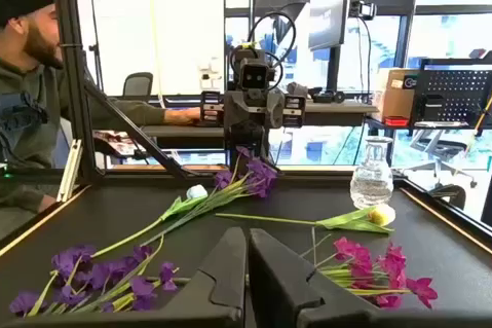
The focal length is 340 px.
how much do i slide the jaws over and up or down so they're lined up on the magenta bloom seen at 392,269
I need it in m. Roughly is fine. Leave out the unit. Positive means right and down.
0.18, 0.17
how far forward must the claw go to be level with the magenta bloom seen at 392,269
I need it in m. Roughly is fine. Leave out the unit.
0.23
